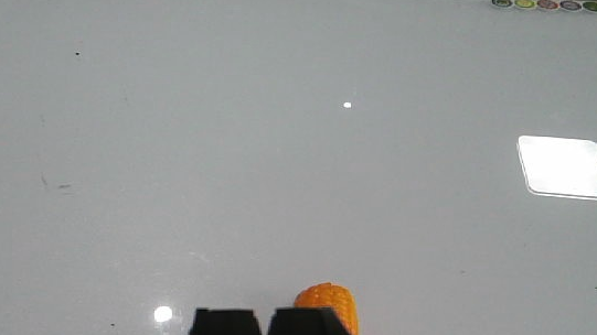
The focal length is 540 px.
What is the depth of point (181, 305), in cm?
41.1
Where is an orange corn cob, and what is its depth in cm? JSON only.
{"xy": [323, 295], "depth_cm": 36.5}
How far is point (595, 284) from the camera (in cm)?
42.1
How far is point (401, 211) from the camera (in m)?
0.473
